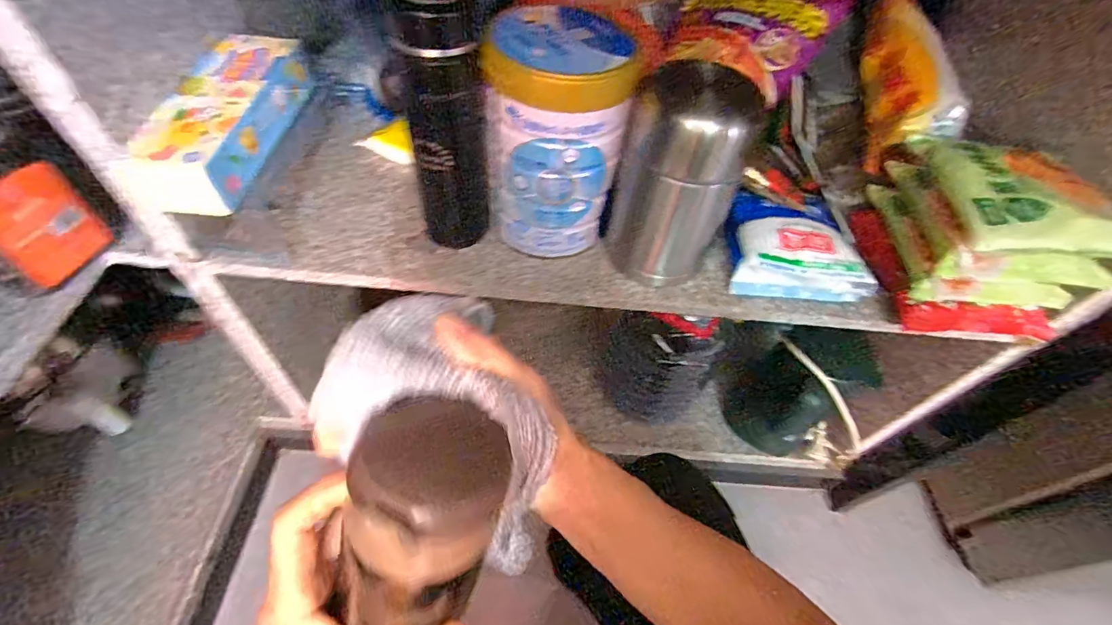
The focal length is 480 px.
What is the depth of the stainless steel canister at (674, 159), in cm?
43.0
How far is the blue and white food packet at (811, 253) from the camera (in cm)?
48.4
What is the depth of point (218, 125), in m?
0.40
